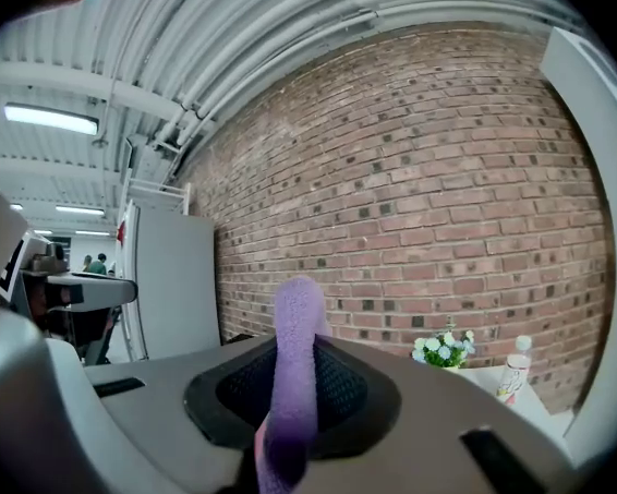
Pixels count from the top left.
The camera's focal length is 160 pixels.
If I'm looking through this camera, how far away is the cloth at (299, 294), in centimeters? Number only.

9.9

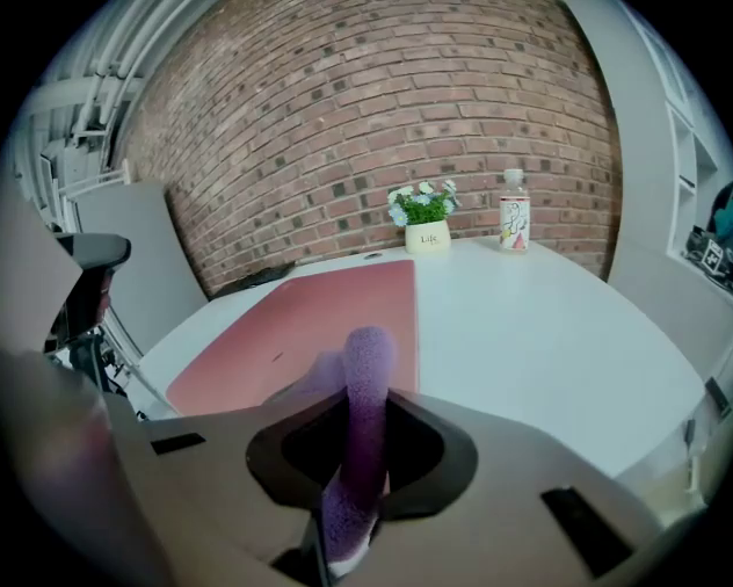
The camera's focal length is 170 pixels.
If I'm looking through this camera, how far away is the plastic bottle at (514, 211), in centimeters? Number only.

27.7

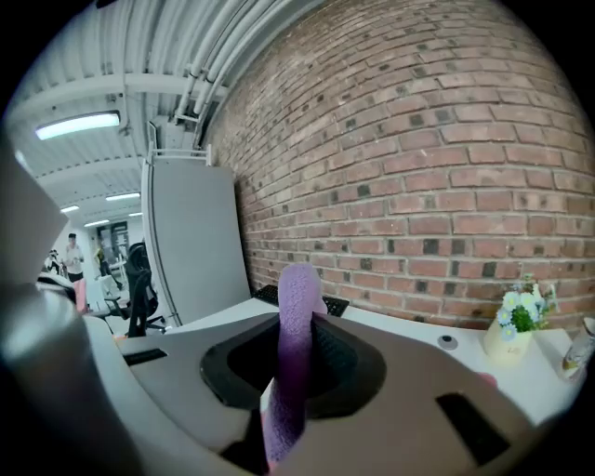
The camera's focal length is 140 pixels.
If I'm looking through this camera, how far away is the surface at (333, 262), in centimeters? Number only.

52.0

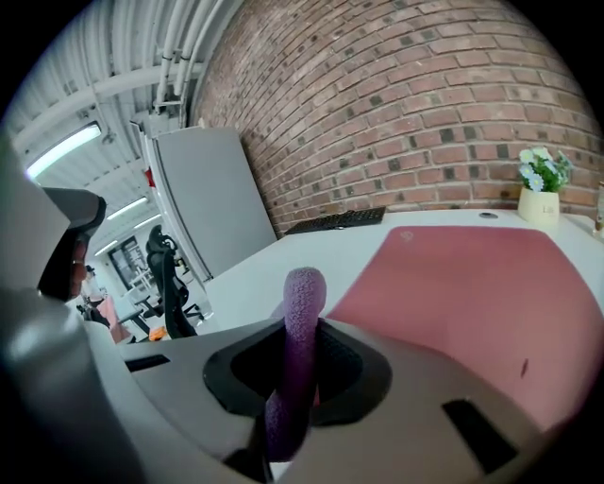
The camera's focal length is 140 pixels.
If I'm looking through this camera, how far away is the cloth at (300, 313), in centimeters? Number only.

9.1

